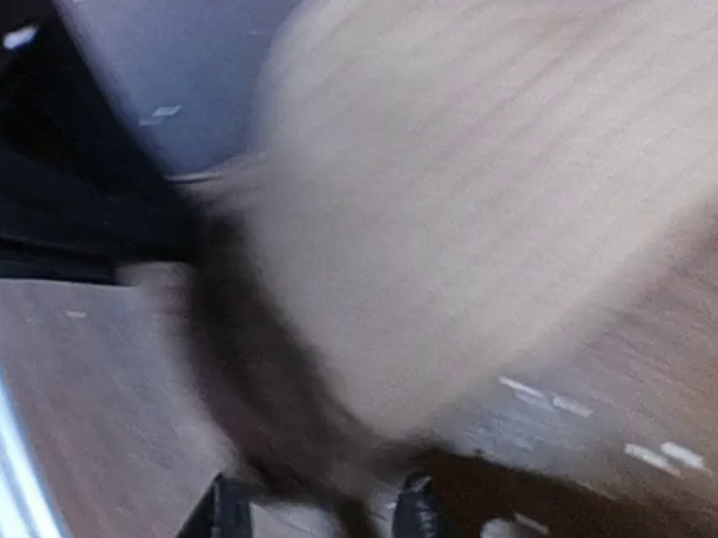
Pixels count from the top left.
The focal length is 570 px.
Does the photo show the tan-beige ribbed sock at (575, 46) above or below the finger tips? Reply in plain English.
In the photo, the tan-beige ribbed sock at (575, 46) is above the finger tips.

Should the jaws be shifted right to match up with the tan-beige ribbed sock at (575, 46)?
Yes

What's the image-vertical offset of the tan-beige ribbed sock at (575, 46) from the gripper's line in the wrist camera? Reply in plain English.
The TCP, moving up or down in the tool frame to center on the tan-beige ribbed sock at (575, 46), needs to go 7.3 cm up.

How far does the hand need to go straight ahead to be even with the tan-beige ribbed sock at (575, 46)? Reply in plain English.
In the gripper's forward direction, the gap from the tips to the tan-beige ribbed sock at (575, 46) measures 4.1 cm.

